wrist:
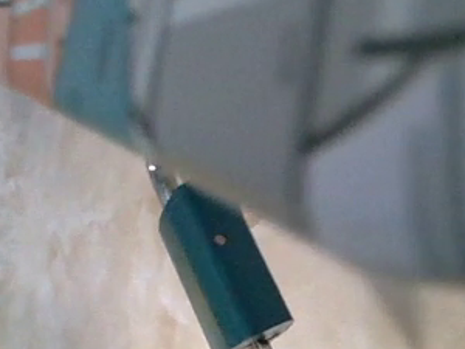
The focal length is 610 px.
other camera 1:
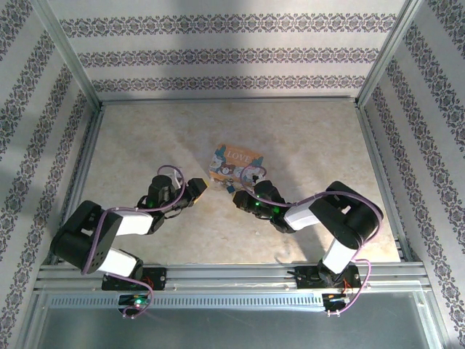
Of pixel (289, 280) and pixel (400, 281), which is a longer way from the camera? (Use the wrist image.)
pixel (289, 280)
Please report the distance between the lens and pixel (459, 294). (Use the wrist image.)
0.097 m
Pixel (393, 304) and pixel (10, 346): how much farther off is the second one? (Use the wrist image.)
0.203 m
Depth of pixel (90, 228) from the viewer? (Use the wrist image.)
0.236 m
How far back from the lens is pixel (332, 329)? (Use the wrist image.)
0.121 m
